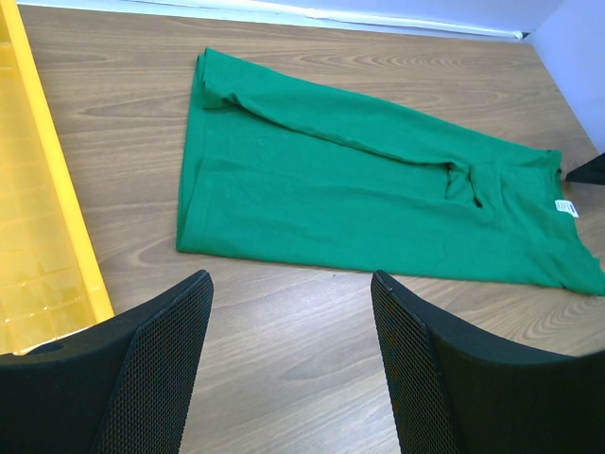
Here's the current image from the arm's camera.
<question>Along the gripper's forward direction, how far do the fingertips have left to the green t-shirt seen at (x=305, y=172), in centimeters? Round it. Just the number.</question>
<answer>25</answer>
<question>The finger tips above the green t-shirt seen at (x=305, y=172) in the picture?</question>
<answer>no</answer>
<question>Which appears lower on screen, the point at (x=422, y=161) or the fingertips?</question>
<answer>the fingertips</answer>
